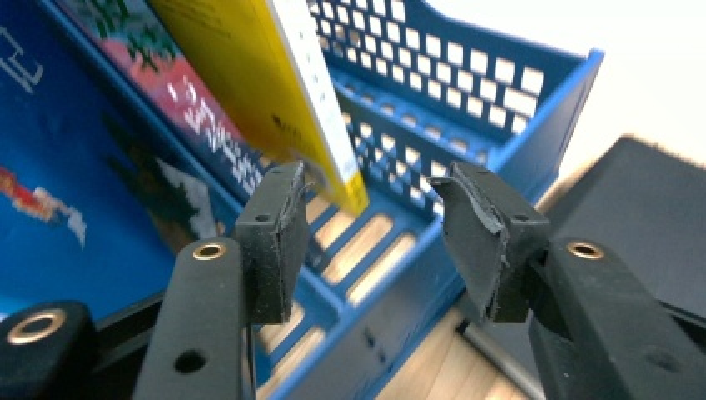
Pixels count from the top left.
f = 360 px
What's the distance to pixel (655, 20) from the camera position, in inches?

12in, roughly.

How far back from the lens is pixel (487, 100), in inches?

I'd say 9in.

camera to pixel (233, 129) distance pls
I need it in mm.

135mm from the camera.

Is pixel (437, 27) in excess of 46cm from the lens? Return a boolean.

False

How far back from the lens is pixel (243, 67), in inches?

Maybe 8in.

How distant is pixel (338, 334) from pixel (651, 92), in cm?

Roughly 30cm.

